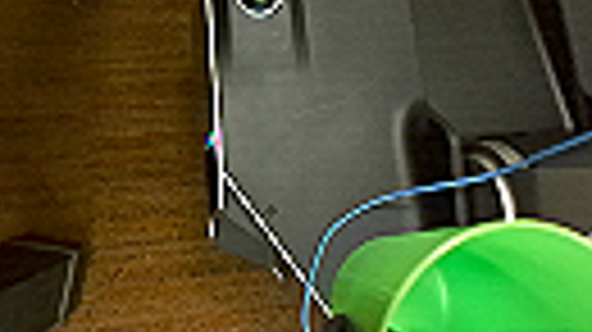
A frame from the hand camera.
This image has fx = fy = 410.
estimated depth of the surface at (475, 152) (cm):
39.1
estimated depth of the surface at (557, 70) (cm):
50.9
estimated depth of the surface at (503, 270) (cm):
16.7
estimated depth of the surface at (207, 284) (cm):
69.0
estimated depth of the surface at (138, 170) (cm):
67.8
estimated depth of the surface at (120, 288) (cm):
67.1
